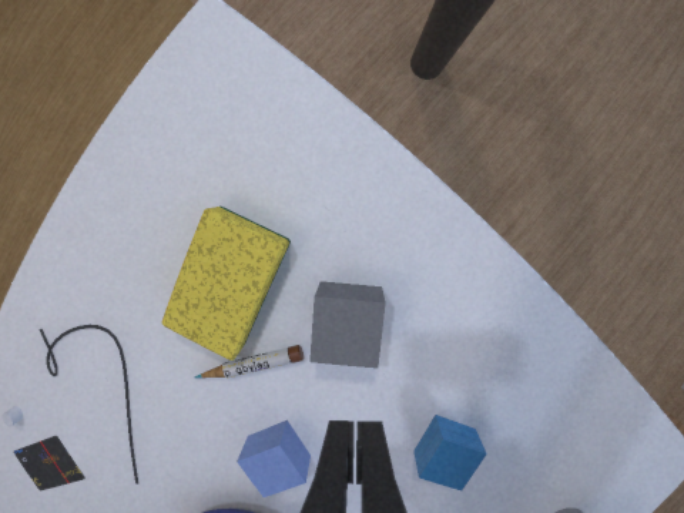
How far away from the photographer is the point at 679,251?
1.18 metres

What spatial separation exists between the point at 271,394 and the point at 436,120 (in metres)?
0.99

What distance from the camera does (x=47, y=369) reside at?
35.0 cm

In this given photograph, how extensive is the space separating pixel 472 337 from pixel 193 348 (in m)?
0.22

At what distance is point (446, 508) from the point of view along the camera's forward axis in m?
0.35

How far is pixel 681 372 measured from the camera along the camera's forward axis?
4.078 ft

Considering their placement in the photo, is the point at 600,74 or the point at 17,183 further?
the point at 600,74

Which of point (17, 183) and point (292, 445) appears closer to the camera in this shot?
point (292, 445)

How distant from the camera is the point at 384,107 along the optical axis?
1153mm

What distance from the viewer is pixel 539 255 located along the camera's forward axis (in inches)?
47.25

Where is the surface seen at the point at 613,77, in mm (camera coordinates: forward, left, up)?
(1104, -809, 535)

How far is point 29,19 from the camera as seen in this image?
0.34 meters

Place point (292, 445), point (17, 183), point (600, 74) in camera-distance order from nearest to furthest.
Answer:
1. point (292, 445)
2. point (17, 183)
3. point (600, 74)

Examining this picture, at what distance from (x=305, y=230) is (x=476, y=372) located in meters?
0.17

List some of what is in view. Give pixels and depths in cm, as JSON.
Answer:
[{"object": "cap", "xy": [12, 416], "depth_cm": 34.4}, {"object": "block", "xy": [346, 324], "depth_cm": 28.3}, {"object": "marker", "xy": [255, 362], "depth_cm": 32.5}, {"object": "card", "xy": [49, 463], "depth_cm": 36.8}, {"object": "sponge", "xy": [224, 281], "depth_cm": 29.4}]

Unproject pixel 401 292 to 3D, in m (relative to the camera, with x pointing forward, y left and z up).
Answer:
(0.325, -0.043, -0.026)

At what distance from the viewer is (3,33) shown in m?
0.32

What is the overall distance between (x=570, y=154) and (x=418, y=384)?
1.08 m
